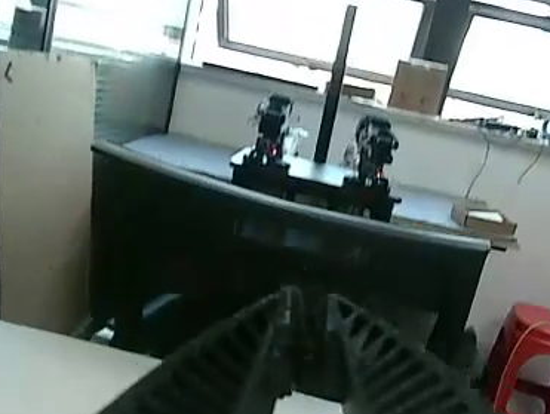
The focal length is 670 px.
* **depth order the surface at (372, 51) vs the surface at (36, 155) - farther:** The surface at (372, 51)
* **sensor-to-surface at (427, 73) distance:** 2.1 m
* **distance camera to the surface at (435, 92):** 2.1 m
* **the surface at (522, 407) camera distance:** 2.1 m
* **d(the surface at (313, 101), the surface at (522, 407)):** 1.2 m
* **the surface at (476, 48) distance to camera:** 2.2 m
